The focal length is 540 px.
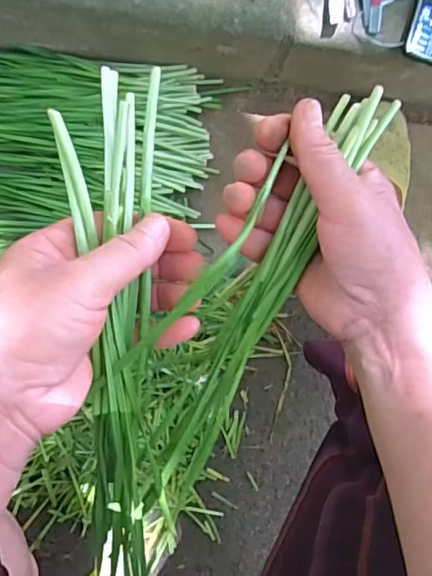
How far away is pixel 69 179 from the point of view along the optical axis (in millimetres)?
267

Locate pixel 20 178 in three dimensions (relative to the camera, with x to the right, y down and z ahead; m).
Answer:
(-0.241, -0.133, 0.675)

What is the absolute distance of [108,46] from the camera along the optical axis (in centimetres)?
64.8

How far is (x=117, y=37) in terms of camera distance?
2.052 feet

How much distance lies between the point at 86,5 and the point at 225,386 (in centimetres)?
45.9

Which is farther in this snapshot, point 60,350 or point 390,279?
point 390,279

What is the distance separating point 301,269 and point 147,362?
102 mm

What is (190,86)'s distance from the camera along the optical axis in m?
0.68

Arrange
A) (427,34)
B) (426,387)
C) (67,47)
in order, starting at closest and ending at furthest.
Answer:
(426,387)
(427,34)
(67,47)

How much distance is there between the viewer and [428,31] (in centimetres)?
58.9

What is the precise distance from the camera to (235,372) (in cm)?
32.2

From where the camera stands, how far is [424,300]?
0.27 metres

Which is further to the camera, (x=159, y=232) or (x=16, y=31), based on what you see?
(x=16, y=31)

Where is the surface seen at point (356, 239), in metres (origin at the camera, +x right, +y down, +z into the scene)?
(0.070, -0.024, 0.268)

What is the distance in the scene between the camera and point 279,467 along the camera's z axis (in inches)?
27.64

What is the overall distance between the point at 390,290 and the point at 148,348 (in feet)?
0.43

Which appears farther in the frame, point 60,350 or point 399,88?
point 399,88

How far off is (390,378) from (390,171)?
19.00 inches

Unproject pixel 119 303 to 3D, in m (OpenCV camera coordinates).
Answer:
(-0.051, 0.008, 0.284)

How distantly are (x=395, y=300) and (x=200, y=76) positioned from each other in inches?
21.03

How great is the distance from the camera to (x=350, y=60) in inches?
25.02

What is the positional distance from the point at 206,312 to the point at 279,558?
258mm

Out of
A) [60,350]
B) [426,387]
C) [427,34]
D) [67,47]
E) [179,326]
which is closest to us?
[60,350]
